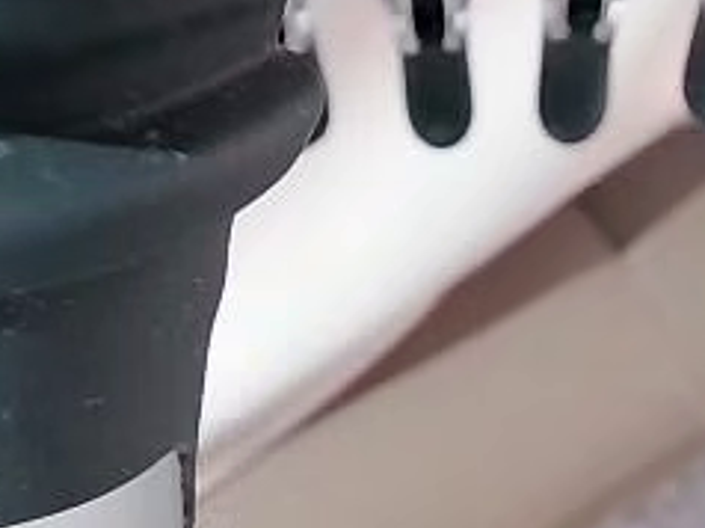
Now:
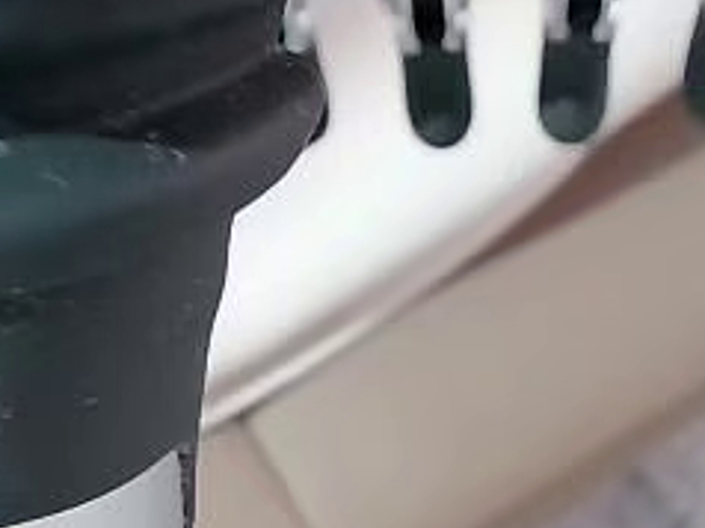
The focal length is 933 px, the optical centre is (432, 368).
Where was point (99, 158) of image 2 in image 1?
on the gripper
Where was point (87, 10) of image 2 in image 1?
on the gripper
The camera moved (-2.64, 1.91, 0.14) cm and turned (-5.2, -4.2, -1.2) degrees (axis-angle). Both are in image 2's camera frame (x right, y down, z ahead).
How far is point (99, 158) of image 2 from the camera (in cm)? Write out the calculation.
In image 1: it moves with the camera, so can't triangulate
Estimated depth ≈ 5.0 cm
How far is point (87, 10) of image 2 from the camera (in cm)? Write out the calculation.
In image 1: it moves with the camera, so can't triangulate
Estimated depth ≈ 4.5 cm
